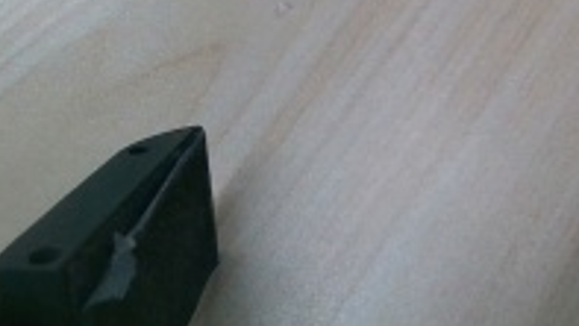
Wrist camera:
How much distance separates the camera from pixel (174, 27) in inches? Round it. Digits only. 5
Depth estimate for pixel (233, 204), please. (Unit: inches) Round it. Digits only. 4
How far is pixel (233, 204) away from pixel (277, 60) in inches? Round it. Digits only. 1
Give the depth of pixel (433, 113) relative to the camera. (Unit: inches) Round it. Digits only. 4
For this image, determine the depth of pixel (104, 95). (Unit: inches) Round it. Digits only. 5
